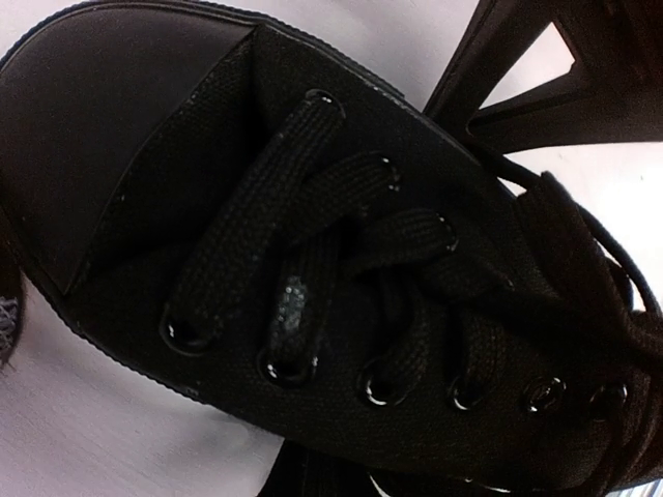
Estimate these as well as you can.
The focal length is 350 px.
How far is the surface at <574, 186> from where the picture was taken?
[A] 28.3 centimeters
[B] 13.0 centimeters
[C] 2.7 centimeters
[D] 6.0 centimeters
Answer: B
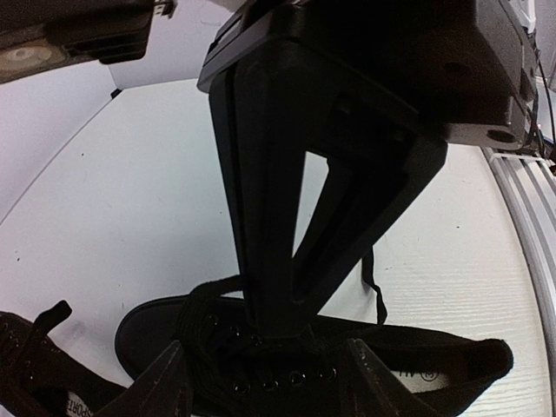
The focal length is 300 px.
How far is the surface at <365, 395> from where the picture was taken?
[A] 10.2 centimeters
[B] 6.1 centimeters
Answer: B
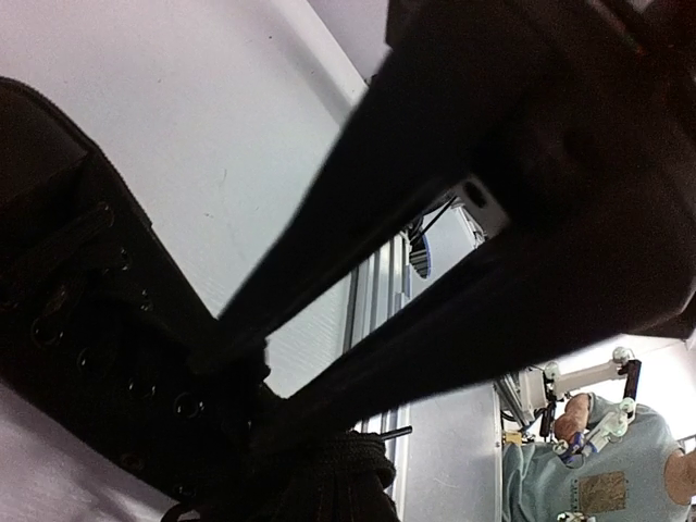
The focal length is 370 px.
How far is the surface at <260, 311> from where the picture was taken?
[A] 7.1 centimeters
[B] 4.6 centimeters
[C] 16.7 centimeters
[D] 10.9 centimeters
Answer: A
